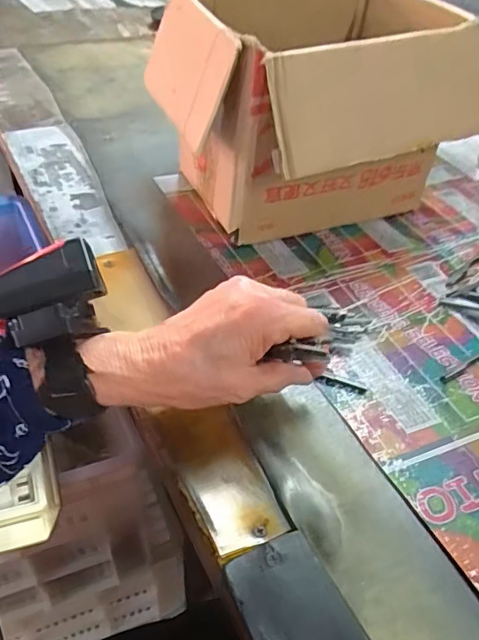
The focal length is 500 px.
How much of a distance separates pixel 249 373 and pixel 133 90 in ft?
1.898

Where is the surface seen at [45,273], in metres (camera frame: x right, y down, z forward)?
(-0.099, -0.020, 0.266)

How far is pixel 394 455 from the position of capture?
309 millimetres

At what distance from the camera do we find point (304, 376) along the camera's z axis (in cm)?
32.2

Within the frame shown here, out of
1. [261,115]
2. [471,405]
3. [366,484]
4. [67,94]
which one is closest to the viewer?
[366,484]

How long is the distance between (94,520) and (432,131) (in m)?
0.466

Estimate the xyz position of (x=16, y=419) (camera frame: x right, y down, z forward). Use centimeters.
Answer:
(-12.1, 5.6, 26.6)

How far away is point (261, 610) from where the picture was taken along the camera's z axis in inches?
8.68

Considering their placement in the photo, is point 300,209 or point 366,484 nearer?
point 366,484

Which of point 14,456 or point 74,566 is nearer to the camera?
point 14,456

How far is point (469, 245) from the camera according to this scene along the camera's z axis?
1.660 ft

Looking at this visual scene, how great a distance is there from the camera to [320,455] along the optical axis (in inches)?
11.89

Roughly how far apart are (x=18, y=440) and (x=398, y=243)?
1.255ft

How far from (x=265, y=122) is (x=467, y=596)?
1.135 ft

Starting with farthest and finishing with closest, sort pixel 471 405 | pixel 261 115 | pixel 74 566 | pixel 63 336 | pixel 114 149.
pixel 114 149, pixel 74 566, pixel 261 115, pixel 471 405, pixel 63 336

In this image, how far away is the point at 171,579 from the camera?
0.683 metres

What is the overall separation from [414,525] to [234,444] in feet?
0.382

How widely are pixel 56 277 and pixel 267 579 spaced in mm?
187

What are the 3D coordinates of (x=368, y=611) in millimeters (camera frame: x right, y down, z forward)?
(66, 149, 231)

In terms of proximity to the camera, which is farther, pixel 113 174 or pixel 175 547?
pixel 175 547

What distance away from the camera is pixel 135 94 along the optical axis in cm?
73.3

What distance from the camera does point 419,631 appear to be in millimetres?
225

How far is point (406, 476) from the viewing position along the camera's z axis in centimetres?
29.6
